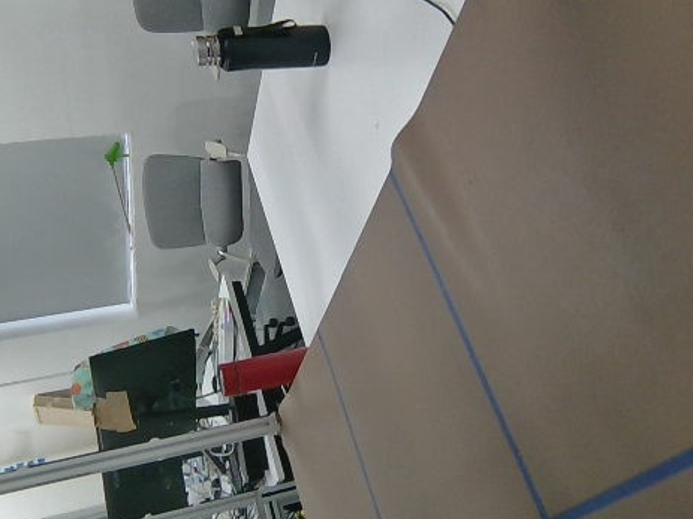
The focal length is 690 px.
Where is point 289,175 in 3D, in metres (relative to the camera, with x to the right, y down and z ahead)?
(-0.122, -0.180, 1.477)

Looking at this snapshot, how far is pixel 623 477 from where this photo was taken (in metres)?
0.52

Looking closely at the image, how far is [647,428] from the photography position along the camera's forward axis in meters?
0.49

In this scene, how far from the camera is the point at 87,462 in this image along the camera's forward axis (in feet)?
4.16

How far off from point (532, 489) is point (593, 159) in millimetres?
307

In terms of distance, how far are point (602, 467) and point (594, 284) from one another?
14.2 centimetres

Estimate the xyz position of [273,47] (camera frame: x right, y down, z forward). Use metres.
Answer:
(-0.122, -0.352, 1.136)

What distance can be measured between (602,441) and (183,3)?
239.3 centimetres

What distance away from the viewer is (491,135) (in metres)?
0.60

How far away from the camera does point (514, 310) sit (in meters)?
0.61

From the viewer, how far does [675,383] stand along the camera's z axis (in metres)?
0.46

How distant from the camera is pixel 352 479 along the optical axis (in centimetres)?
106.9

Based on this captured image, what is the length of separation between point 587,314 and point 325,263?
0.86m

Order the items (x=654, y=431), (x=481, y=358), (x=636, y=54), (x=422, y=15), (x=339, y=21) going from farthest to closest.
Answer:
(x=339, y=21), (x=422, y=15), (x=481, y=358), (x=654, y=431), (x=636, y=54)

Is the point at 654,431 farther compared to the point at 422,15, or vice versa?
the point at 422,15

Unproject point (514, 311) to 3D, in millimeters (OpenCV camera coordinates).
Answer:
(146, 46, 615)

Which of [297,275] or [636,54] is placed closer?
[636,54]

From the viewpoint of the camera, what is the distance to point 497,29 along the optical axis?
1.890ft

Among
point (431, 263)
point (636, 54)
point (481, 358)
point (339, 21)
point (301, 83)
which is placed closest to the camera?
point (636, 54)

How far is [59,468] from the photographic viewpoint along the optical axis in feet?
4.14

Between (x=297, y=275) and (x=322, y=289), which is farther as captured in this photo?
(x=297, y=275)

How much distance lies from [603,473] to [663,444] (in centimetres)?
7.3

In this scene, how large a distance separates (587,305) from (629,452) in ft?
0.35
